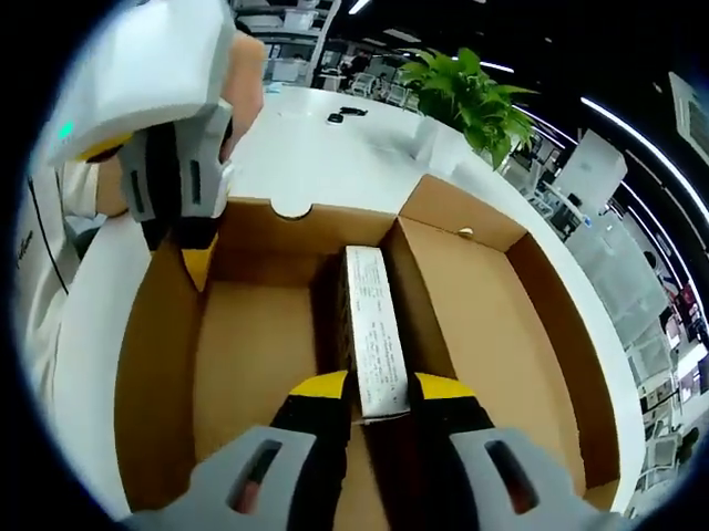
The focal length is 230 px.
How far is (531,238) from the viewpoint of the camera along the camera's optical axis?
0.685 feet

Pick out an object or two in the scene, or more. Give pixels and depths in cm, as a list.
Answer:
- white table [321,155]: 40.9 cm
- open cardboard shoe box [255,365]: 14.7 cm
- small white printed packet [371,332]: 12.6 cm

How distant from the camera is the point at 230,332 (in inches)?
6.11

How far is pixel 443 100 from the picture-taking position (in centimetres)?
39.7

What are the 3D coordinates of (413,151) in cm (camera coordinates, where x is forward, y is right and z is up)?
(56.7, 11.0, 32.2)

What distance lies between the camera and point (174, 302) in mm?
106

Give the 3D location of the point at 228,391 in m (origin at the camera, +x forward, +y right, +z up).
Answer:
(0.127, -0.103, -0.087)

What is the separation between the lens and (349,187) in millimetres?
353

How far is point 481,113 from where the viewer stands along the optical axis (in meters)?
0.39

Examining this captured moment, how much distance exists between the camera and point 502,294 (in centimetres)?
16.8

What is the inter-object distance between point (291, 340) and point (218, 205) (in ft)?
0.38

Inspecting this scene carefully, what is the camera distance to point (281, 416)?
6.4 cm

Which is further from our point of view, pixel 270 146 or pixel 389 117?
pixel 389 117

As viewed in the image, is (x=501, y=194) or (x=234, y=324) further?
(x=501, y=194)

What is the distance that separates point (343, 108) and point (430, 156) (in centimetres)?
45.3

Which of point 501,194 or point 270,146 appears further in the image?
point 501,194

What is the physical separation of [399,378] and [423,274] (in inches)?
2.36

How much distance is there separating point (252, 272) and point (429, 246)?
14.2 cm
